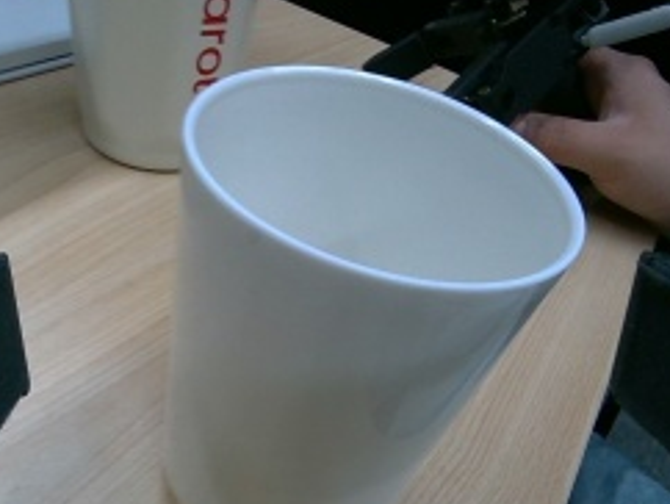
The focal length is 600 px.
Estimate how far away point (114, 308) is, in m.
0.208
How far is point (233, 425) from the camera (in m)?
0.120
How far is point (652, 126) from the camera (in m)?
0.291
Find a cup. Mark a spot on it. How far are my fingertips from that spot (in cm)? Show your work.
Where the fingertips would meet: pixel (330, 301), depth ≈ 11.2 cm
Cup: pixel (161, 9), depth ≈ 22.2 cm
Ahead = object depth - fingertip depth = 22.2 - 11.2 = 11.0 cm
Right of the fingertips ≈ -5.3 cm
Down from the fingertips ≈ -10.6 cm
Total distance = √(ahead² + right² + down²) = √(11.0² + (-5.3)² + (-10.6)²) = 16.2 cm
